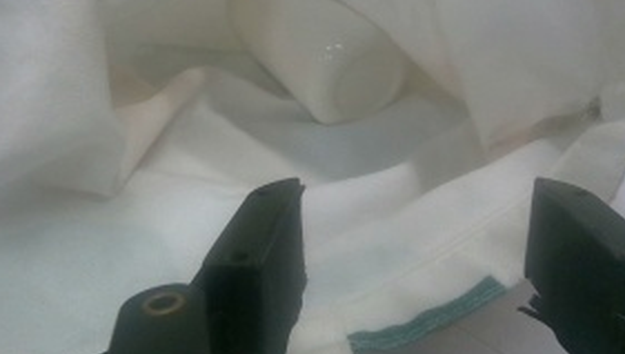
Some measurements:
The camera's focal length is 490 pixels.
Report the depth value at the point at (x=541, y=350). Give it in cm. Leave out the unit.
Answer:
18.3
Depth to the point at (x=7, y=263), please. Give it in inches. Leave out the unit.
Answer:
8.7
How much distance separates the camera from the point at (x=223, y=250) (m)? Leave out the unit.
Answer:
0.077
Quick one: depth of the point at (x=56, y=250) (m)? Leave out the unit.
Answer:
0.225
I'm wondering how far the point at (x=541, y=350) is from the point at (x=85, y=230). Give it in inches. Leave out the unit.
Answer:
8.0
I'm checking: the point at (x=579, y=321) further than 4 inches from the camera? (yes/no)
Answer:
No
